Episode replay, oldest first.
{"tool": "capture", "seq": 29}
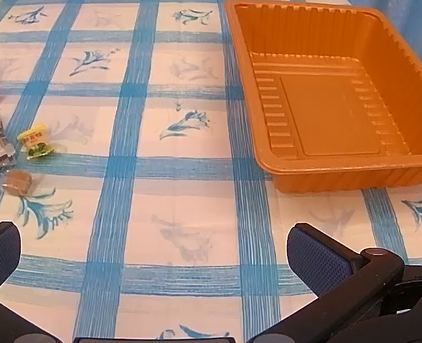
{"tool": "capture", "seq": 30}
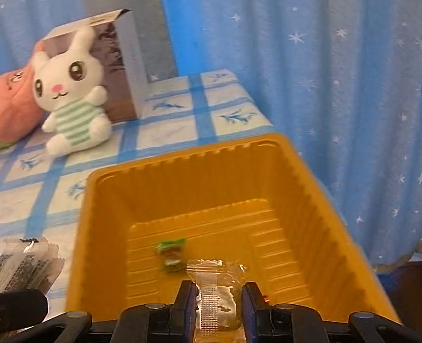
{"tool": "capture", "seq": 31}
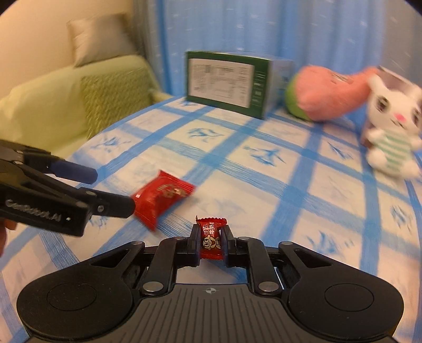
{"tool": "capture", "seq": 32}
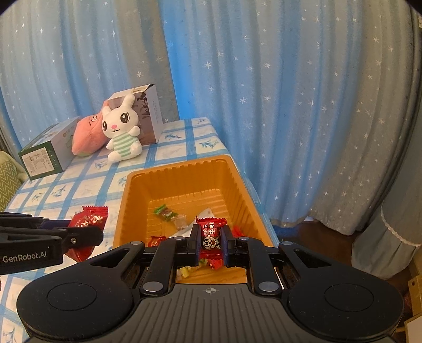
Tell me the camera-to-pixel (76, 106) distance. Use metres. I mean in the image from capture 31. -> 0.856 m
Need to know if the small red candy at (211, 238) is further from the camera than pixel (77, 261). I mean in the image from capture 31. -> no
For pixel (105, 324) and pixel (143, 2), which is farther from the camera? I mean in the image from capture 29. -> pixel (143, 2)
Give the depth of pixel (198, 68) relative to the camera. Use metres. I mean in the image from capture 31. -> 0.383 m
